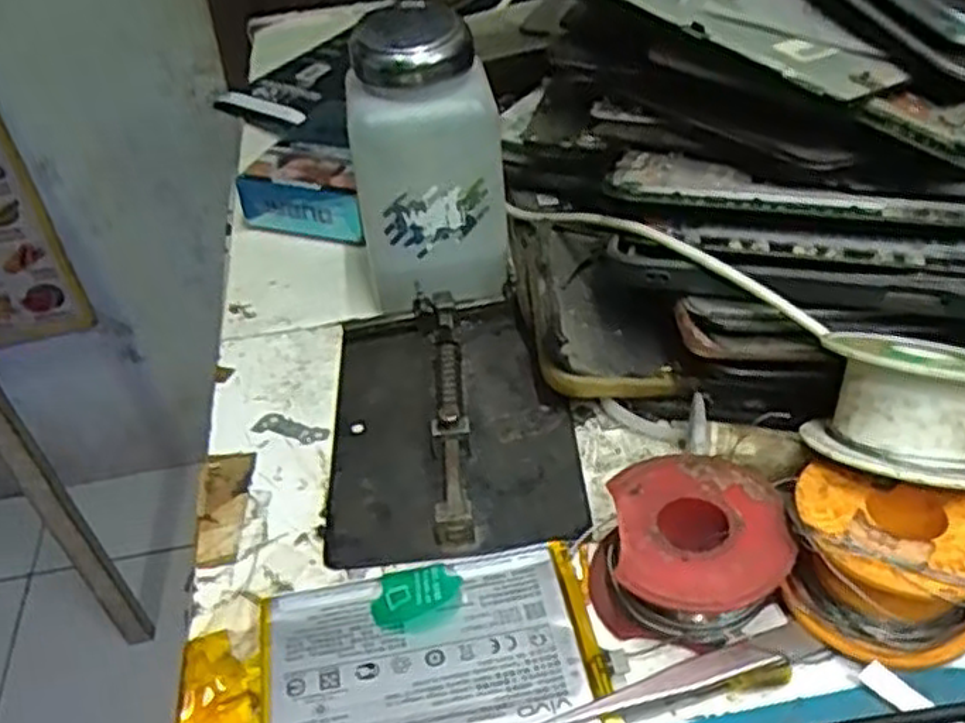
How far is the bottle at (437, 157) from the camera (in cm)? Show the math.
Opposite edges: (411, 0), (451, 302)
Real size ≈ 11.0 cm
Size in pixels = √((451 - 411)² + (302 - 0)²) = 305 px
Focal length ≈ 910 px
Distance from the camera = focal length × real size / size in pixels = 910 × 11.0 / 305 = 32.8 cm
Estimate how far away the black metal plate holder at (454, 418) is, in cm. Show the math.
Opposite edges: (451, 307), (451, 559)
Real size ≈ 8.3 cm
Size in pixels = 559 - 307 = 252 px
Distance from the camera = focal length × real size / size in pixels = 910 × 8.3 / 252 = 30.0 cm
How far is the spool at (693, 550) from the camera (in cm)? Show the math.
Opposite edges: (593, 555), (797, 555)
Real size ≈ 5.5 cm
Size in pixels = 797 - 593 = 204 px
Distance from the camera = focal length × real size / size in pixels = 910 × 5.5 / 204 = 24.5 cm
